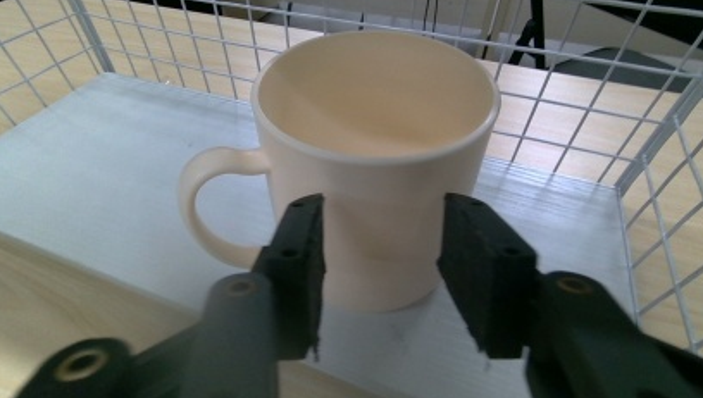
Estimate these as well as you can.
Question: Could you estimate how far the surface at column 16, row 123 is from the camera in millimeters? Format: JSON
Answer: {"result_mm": 290}

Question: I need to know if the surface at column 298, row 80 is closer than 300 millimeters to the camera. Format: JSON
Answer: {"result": true}

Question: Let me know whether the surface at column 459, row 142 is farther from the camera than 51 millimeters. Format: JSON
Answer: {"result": true}

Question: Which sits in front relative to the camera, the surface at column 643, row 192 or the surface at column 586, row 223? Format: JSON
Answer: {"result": "surface at column 586, row 223"}

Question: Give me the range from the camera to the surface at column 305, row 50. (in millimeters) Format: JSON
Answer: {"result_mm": 143}

